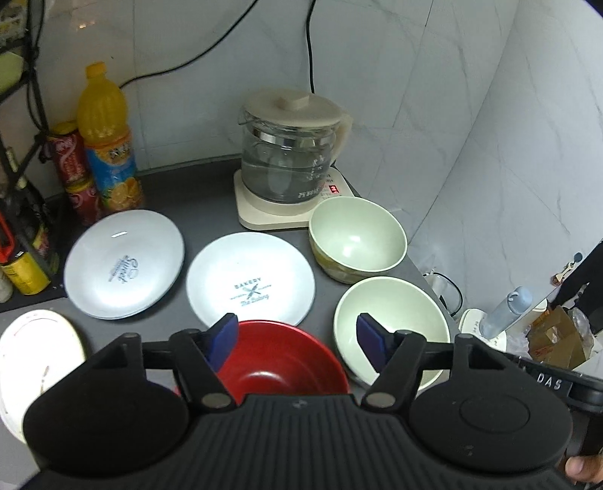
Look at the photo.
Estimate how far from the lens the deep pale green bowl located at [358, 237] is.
around 46.7 cm
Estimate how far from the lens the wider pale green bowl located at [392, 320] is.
around 37.2 cm
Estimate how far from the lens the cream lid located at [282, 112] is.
around 36.2 cm
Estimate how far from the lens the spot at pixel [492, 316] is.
around 65.7 cm
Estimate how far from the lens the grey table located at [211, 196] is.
around 50.8 cm
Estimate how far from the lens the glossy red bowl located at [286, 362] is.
around 29.7 cm
